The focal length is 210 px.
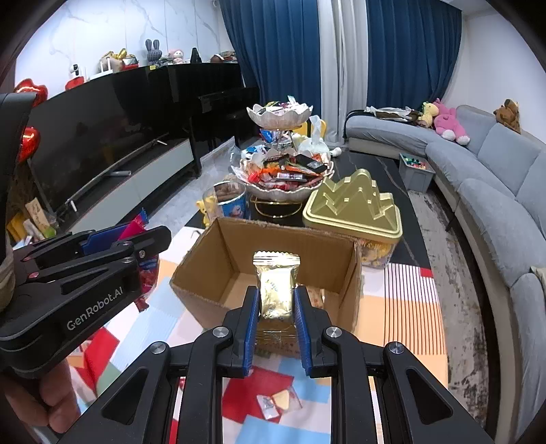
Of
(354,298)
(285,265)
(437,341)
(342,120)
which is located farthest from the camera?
(342,120)

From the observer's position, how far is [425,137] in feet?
4.43

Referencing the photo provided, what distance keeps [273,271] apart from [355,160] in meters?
0.91

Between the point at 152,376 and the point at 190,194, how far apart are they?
67.56 inches

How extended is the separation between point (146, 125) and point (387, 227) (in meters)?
1.87

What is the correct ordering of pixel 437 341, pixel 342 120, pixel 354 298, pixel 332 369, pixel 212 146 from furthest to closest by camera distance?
pixel 342 120 → pixel 212 146 → pixel 437 341 → pixel 354 298 → pixel 332 369

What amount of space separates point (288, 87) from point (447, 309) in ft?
8.56

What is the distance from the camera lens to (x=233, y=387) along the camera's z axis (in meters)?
0.27

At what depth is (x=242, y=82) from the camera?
226.8 cm

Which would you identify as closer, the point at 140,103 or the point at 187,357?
the point at 187,357

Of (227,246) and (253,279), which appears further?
(253,279)

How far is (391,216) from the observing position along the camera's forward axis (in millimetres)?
364

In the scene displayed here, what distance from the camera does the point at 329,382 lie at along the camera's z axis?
0.26 meters

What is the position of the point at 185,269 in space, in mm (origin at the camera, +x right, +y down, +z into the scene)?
(-129, 49, 277)

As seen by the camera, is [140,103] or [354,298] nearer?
[354,298]

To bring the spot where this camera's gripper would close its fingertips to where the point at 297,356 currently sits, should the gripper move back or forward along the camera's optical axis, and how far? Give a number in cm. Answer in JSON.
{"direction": "forward", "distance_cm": 15.5}

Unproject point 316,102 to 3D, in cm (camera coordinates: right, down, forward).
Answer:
(48.3, -157.0, 211.6)

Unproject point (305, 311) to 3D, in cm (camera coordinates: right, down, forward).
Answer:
(1.4, 3.5, 9.2)

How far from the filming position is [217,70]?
1761 millimetres

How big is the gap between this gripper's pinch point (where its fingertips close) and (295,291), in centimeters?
2.0

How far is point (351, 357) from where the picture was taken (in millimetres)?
60

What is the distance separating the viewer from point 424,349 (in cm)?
27.2

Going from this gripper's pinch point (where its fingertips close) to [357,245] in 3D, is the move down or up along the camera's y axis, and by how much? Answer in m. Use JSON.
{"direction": "up", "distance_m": 0.022}

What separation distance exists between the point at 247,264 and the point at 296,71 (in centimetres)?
248.4

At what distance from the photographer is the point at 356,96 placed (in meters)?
1.97

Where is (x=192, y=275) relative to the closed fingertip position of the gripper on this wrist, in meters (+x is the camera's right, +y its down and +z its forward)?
(-0.127, 0.024, 0.167)

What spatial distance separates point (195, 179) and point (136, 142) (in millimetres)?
668
